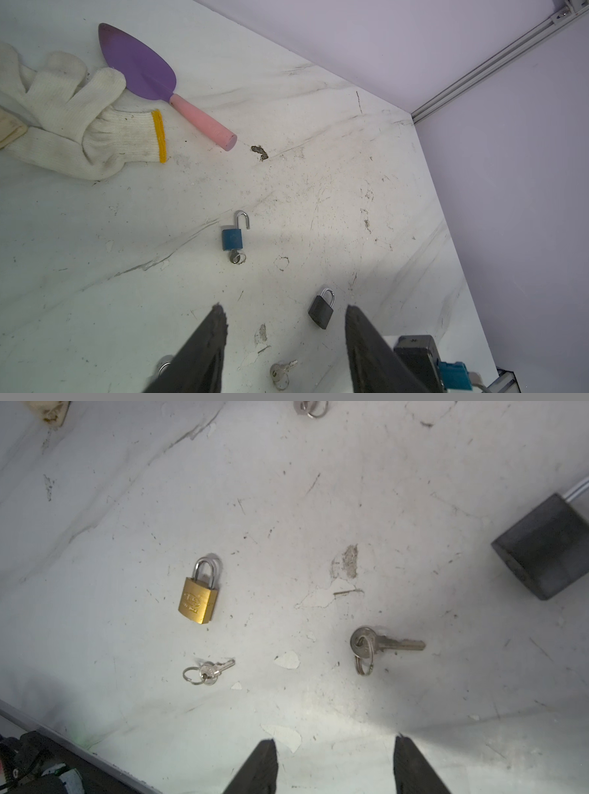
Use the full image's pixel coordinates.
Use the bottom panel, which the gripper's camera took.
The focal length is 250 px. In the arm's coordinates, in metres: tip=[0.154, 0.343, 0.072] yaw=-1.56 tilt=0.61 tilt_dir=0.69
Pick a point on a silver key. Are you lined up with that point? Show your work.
Silver key: at (387, 644)
Where the gripper would land if it went straight down: (368, 699)
Gap right in the picture ≈ 0.010 m
Gap up in the picture ≈ 0.030 m
Picture right, in the arm's axes = (cos(yaw), sin(yaw)) = (cos(-1.56), sin(-1.56)) = (0.011, -1.000)
Picture up, in the arm's axes = (-sin(yaw), cos(yaw)) = (1.000, 0.011)
Move = gap right * picture right + gap up * picture up = 0.010 * (0.011, -1.000) + 0.030 * (1.000, 0.011) = (0.030, -0.010) m
Target = tip + move = (0.154, 0.343) + (0.030, -0.010) = (0.184, 0.333) m
Distance to move = sqrt(0.030^2 + (-0.010)^2) = 0.032 m
Lined up (within 0.02 m)? 0.032 >= 0.02, so no
